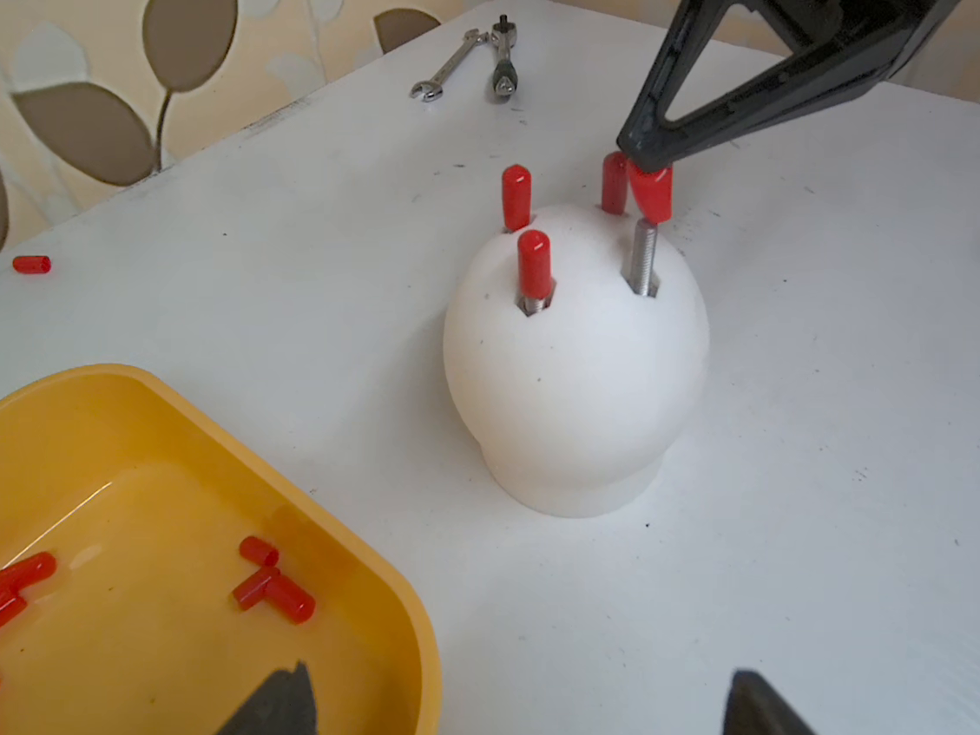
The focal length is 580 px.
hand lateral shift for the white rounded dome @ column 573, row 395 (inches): right: 0.8
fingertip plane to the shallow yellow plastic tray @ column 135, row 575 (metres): 0.138
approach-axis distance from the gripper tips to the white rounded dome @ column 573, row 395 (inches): 4.9
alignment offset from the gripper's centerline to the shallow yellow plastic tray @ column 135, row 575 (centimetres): left: 17.6, down: 11.3
